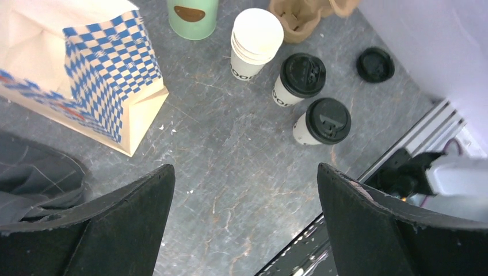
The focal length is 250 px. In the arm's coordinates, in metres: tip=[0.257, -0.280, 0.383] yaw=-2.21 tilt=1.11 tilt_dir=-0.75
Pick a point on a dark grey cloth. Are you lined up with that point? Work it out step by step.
Dark grey cloth: at (41, 175)
Where the gripper would land if lowered straight down: (209, 187)
Gap right in the image: about -0.285 m
Gap up in the image: about 0.020 m
Image right, in the arm's axes = (cos(yaw), sin(yaw)) = (cos(-2.21), sin(-2.21)) = (-0.597, -0.803)
Image up, in the arm's axes = (-sin(yaw), cos(yaw)) = (0.803, -0.597)
Move = gap right * image right + gap up * image up = -0.285 * (-0.597, -0.803) + 0.020 * (0.803, -0.597) = (0.186, 0.217) m
Goal = tip + move = (0.257, -0.280) + (0.186, 0.217) = (0.443, -0.063) m
Distance to move = sqrt(0.186^2 + 0.217^2) = 0.286 m
Lined up (within 0.02 m)? 0.286 >= 0.02, so no
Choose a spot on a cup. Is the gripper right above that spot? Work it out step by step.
Cup: at (322, 126)
Where the gripper would land if lowered straight down: (209, 187)
Gap right in the image: about 0.192 m
Gap up in the image: about 0.103 m
Image right, in the arm's axes = (cos(yaw), sin(yaw)) = (cos(-2.21), sin(-2.21)) = (-0.597, -0.803)
Image up, in the arm's axes = (-sin(yaw), cos(yaw)) = (0.803, -0.597)
Move = gap right * image right + gap up * image up = 0.192 * (-0.597, -0.803) + 0.103 * (0.803, -0.597) = (-0.032, -0.216) m
Goal = tip + move = (0.257, -0.280) + (-0.032, -0.216) = (0.225, -0.496) m
Distance to move = sqrt((-0.032)^2 + (-0.216)^2) = 0.218 m
Lined up (within 0.02 m)? 0.218 >= 0.02, so no
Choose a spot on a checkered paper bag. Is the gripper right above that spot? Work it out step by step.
Checkered paper bag: at (80, 73)
Where the gripper would land if lowered straight down: (209, 187)
Gap right in the image: about -0.153 m
Gap up in the image: about 0.112 m
Image right, in the arm's axes = (cos(yaw), sin(yaw)) = (cos(-2.21), sin(-2.21)) = (-0.597, -0.803)
Image up, in the arm's axes = (-sin(yaw), cos(yaw)) = (0.803, -0.597)
Move = gap right * image right + gap up * image up = -0.153 * (-0.597, -0.803) + 0.112 * (0.803, -0.597) = (0.181, 0.056) m
Goal = tip + move = (0.257, -0.280) + (0.181, 0.056) = (0.438, -0.224) m
Distance to move = sqrt(0.181^2 + 0.056^2) = 0.189 m
Lined up (within 0.02 m)? 0.189 >= 0.02, so no
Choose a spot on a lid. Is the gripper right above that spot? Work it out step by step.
Lid: at (302, 74)
Where the gripper would land if lowered straight down: (209, 187)
Gap right in the image: about 0.159 m
Gap up in the image: about 0.200 m
Image right, in the arm's axes = (cos(yaw), sin(yaw)) = (cos(-2.21), sin(-2.21)) = (-0.597, -0.803)
Image up, in the arm's axes = (-sin(yaw), cos(yaw)) = (0.803, -0.597)
Move = gap right * image right + gap up * image up = 0.159 * (-0.597, -0.803) + 0.200 * (0.803, -0.597) = (0.066, -0.247) m
Goal = tip + move = (0.257, -0.280) + (0.066, -0.247) = (0.323, -0.527) m
Distance to move = sqrt(0.066^2 + (-0.247)^2) = 0.256 m
Lined up (within 0.02 m)? 0.256 >= 0.02, so no
